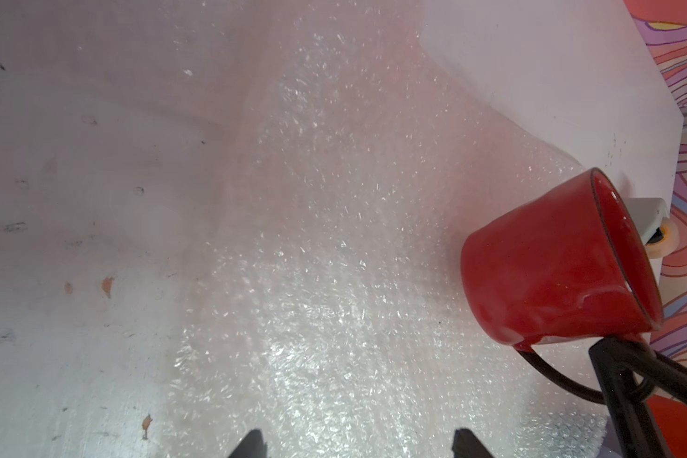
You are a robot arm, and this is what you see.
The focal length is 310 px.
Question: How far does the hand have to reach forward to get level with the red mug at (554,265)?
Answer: The red mug at (554,265) is 91 mm ahead.

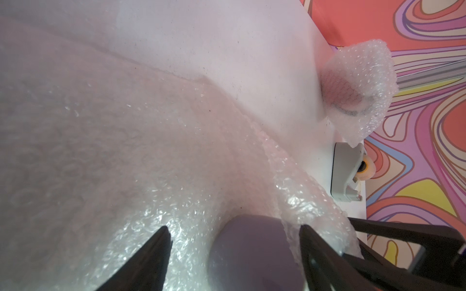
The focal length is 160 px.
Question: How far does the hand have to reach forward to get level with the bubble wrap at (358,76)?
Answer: The bubble wrap at (358,76) is 224 mm ahead.

